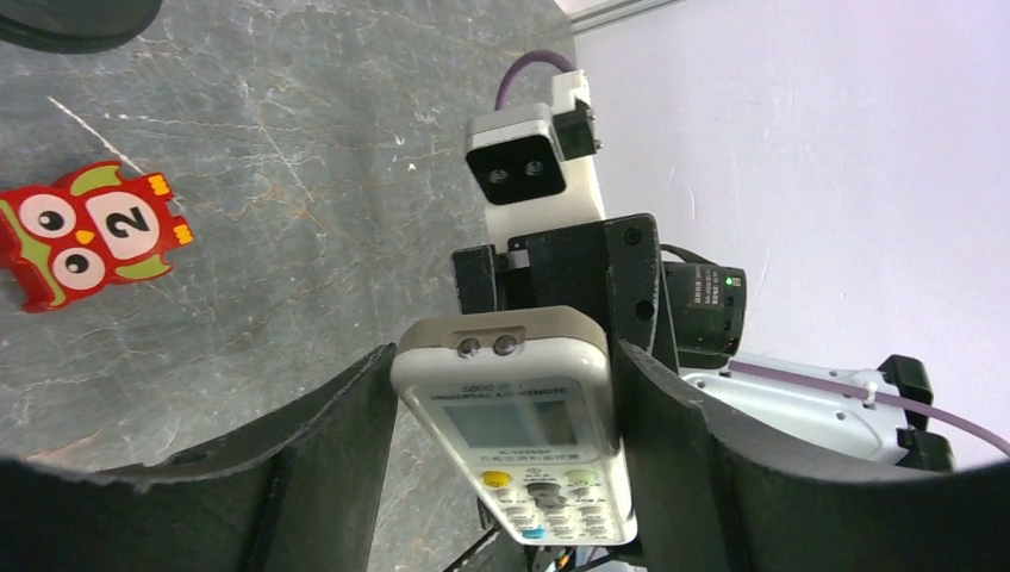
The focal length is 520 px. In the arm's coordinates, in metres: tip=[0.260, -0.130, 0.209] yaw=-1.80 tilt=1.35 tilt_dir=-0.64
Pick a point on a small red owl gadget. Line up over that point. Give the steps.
Small red owl gadget: pixel (89, 232)
Where the gripper would land: (139, 376)
Offset right in the image ≈ -0.038 m
Offset up in the image ≈ 0.057 m
Image right, in the arm's axes = (cos(yaw), sin(yaw)) = (cos(-1.80), sin(-1.80)) = (-0.227, -0.974)
Image up, in the arm's axes = (-sin(yaw), cos(yaw)) = (0.974, -0.227)
Move = offset right × image right + offset up × image up = -0.038 × (-0.227, -0.974) + 0.057 × (0.974, -0.227) = (0.064, 0.024) m
Target = tip + move = (0.260, -0.130) + (0.064, 0.024) = (0.324, -0.106) m
Distance to move = √(0.064² + 0.024²) = 0.068 m
Already lined up (within 0.02 m)? 0.068 ≥ 0.02, so no
